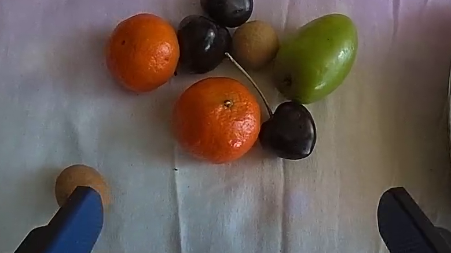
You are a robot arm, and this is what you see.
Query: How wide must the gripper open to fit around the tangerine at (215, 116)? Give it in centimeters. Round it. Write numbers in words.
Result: four centimetres
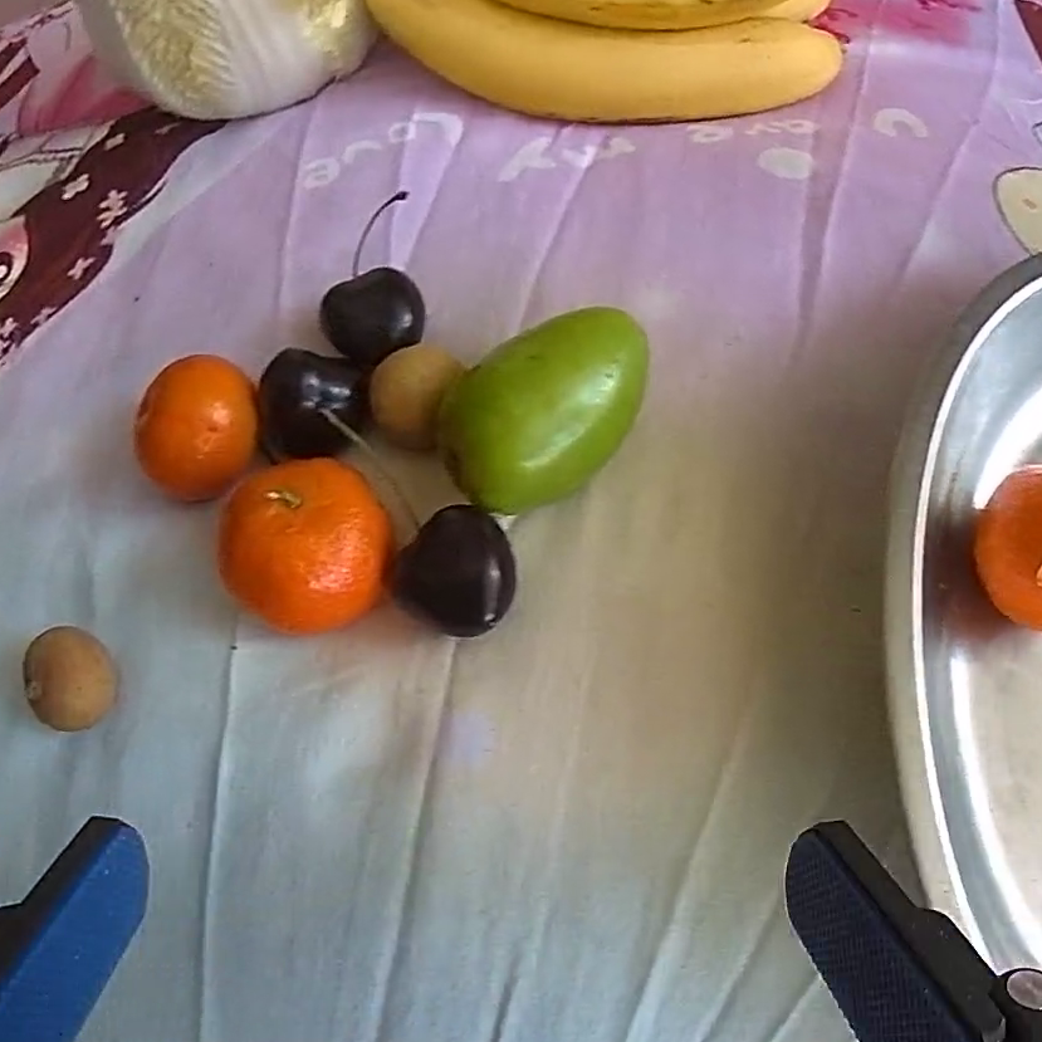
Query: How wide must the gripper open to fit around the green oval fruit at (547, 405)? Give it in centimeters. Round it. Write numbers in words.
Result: four centimetres
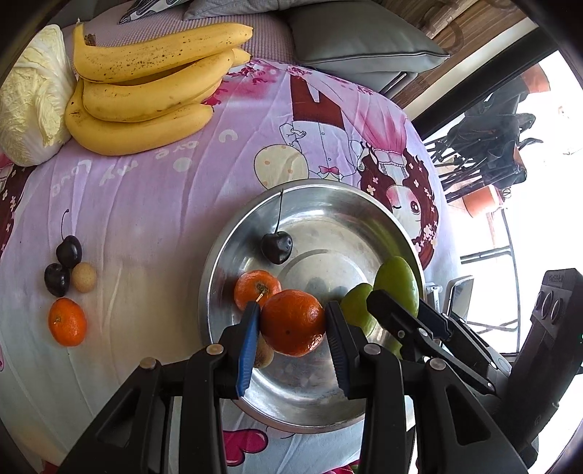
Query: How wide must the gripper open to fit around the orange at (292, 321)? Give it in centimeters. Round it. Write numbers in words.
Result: three centimetres
